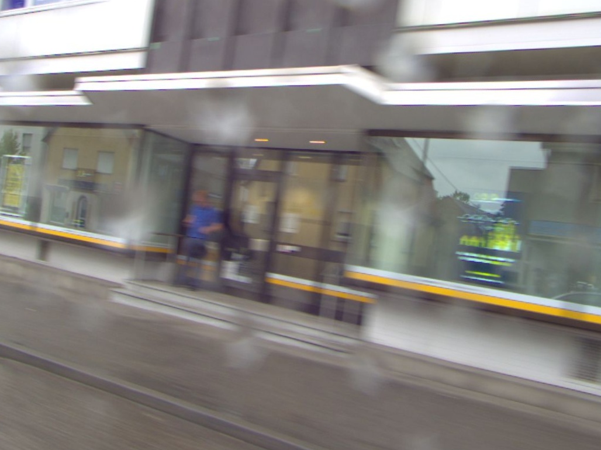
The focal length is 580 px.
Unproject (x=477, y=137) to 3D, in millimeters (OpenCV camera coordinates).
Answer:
(2093, -995, 7038)

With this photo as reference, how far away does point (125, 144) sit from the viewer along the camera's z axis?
11286 millimetres

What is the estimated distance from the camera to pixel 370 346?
25.1 feet

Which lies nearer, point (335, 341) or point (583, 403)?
point (583, 403)

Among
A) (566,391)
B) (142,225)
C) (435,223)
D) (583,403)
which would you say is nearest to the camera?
(583,403)

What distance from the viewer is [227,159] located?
12.4m

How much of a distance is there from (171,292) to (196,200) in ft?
5.16

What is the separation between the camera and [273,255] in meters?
9.91

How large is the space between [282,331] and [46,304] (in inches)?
150

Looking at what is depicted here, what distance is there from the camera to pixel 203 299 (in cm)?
931

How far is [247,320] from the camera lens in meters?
8.76

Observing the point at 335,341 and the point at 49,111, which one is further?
the point at 49,111

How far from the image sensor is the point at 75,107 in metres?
9.85

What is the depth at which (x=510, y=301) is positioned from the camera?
666 cm

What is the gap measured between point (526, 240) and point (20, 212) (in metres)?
10.6

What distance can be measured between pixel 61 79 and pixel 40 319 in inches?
237

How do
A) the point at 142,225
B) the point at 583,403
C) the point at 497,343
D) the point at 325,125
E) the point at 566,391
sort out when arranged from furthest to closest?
the point at 142,225 > the point at 325,125 > the point at 497,343 > the point at 566,391 > the point at 583,403

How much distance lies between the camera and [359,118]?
293 inches

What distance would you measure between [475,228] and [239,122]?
3.69 metres

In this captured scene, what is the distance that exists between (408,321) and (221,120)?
3.93 m

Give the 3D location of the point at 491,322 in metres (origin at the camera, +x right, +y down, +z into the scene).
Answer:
(2.31, 1.15, 7.16)

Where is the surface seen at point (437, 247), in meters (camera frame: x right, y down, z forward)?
(1.94, 0.31, 8.41)

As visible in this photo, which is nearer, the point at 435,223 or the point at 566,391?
the point at 566,391
